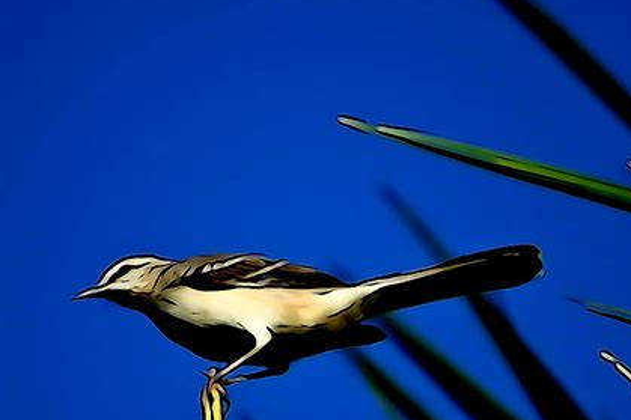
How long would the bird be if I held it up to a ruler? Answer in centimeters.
About 24.0 cm.
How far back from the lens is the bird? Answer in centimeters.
Close to 72.1 cm.
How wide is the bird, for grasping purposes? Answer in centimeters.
About 5.4 cm, judging by the image.
